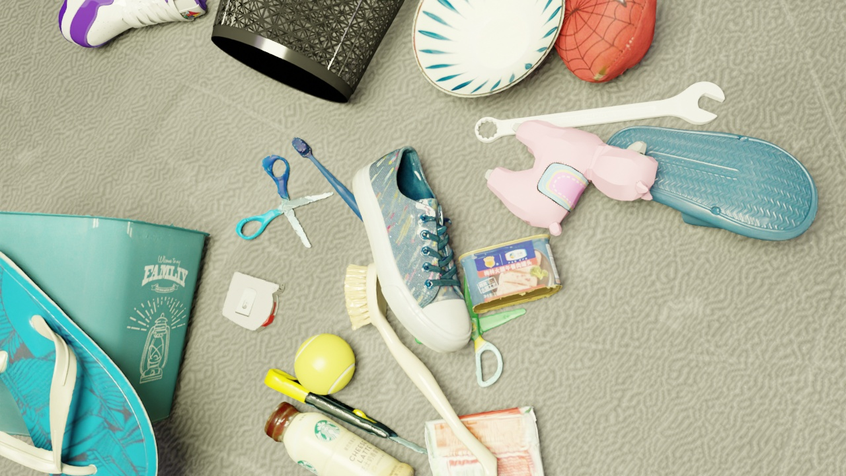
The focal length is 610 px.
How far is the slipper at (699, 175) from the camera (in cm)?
63.0
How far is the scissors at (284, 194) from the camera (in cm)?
73.3
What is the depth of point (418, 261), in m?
0.599
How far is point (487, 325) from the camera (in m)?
0.658
